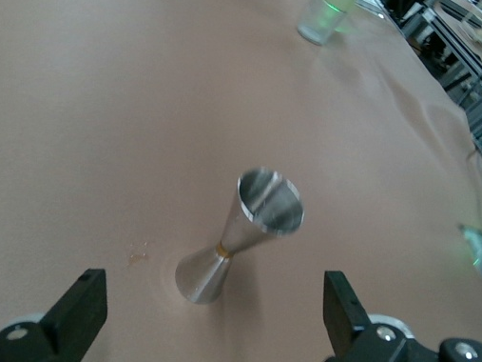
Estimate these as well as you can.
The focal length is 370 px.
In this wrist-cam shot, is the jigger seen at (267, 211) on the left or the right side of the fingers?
Looks like right.
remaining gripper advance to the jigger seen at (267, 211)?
78 mm or so.
